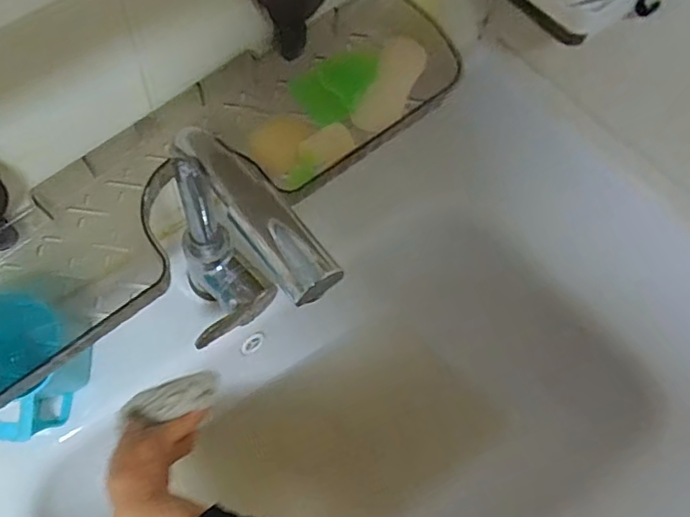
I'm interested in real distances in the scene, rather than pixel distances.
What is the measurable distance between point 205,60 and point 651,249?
0.506 meters

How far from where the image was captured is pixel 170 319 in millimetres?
530

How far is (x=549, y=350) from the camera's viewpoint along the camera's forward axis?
634 mm

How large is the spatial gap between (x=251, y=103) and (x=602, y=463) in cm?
50.0

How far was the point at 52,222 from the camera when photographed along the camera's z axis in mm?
402

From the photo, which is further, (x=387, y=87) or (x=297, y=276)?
(x=387, y=87)

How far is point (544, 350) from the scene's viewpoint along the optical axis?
63.6 cm

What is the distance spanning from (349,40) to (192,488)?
0.416 metres

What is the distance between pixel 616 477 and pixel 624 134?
0.347m

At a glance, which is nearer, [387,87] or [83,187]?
[83,187]

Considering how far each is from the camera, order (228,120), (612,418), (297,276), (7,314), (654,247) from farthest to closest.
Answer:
(654,247) > (612,418) > (228,120) > (7,314) > (297,276)

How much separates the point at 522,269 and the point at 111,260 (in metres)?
0.415

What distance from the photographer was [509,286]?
2.101 ft

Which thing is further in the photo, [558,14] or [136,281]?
[558,14]

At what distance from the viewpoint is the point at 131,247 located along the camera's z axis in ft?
1.346

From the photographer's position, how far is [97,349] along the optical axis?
0.494 m

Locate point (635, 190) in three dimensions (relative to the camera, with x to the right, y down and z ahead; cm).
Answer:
(28.5, -6.3, 65.6)

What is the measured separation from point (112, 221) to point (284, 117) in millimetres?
157

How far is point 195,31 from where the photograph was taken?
0.411m

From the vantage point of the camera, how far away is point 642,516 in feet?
2.000

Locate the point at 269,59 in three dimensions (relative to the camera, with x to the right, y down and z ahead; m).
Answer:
(-0.064, -0.153, 0.464)

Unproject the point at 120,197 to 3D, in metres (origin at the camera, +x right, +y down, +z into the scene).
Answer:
(-0.172, -0.046, 0.421)

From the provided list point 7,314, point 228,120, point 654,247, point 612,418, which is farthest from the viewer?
point 654,247
